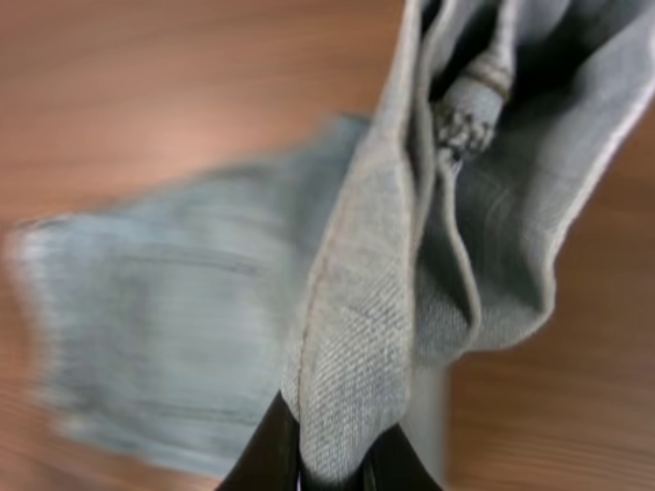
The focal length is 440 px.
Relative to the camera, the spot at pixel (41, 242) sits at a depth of 38.8 centimetres.
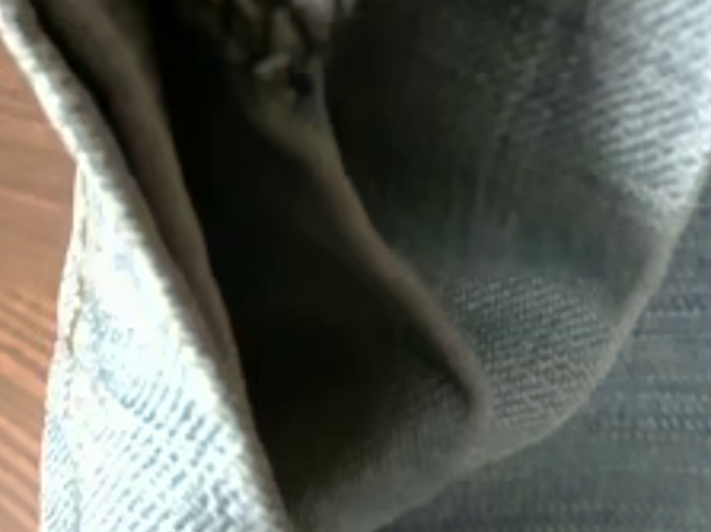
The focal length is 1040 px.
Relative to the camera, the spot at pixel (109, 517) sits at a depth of 7.3 centimetres.
